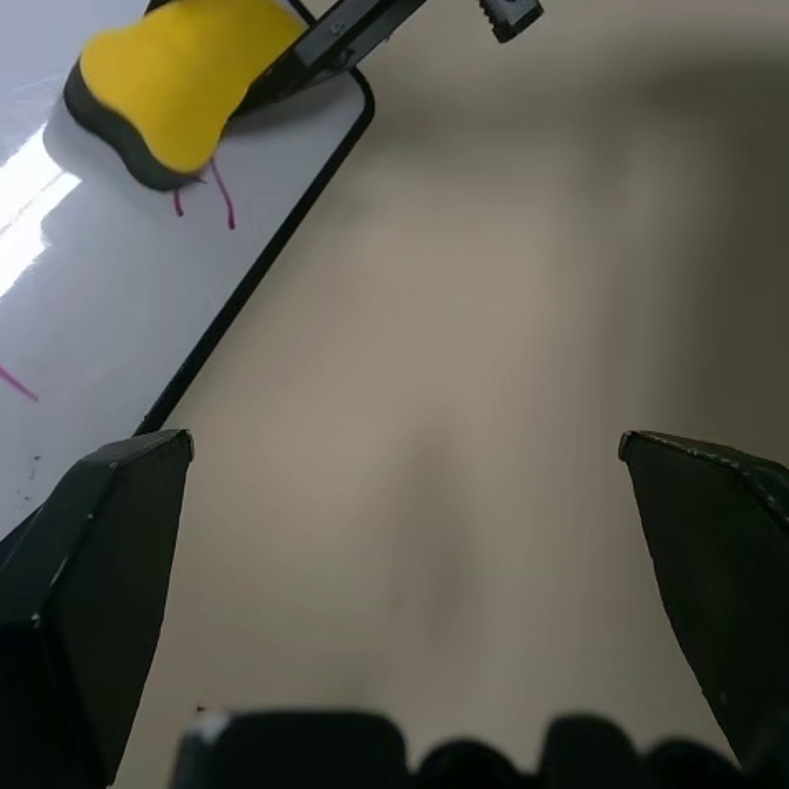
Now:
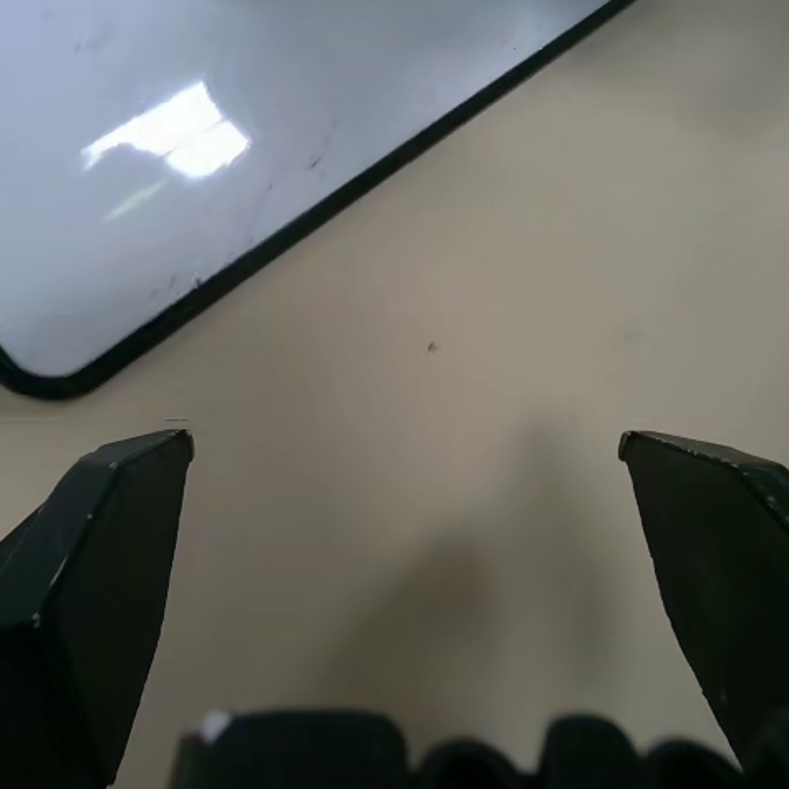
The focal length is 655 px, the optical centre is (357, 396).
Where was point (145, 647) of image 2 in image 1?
on the gripper
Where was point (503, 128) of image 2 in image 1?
[213, 395]
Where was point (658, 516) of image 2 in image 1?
on the gripper
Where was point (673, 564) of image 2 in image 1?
on the gripper
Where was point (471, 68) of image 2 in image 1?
[160, 349]
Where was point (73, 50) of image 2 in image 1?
out of view
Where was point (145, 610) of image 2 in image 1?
on the gripper
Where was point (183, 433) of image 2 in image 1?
on the gripper
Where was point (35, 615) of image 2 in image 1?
on the gripper
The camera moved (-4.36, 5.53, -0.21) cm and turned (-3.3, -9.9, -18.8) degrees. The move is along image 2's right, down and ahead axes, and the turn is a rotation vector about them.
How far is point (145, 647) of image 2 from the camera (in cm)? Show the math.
Match in image 1: it moves with the camera, so can't triangulate
Depth ≈ 7.9 cm
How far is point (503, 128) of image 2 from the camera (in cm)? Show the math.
Match in image 1: (213, 395)
Lens distortion: small
Corrected for the turn = (213, 395) rotated by (3.3, 9.9, 18.8) degrees = (340, 331)
Disparity in y = 331 - 128 = 203 px
Pixels from centre = 331 - 396 = -65 px
Depth = (focal length * move down - pixels from centre * move ahead) / disparity = (655 * 5.53 - (-65) * (-0.21)) / 203 = (3622.15 - 13.65) / 203 = 3608.5 / 203 = 17.8 cm
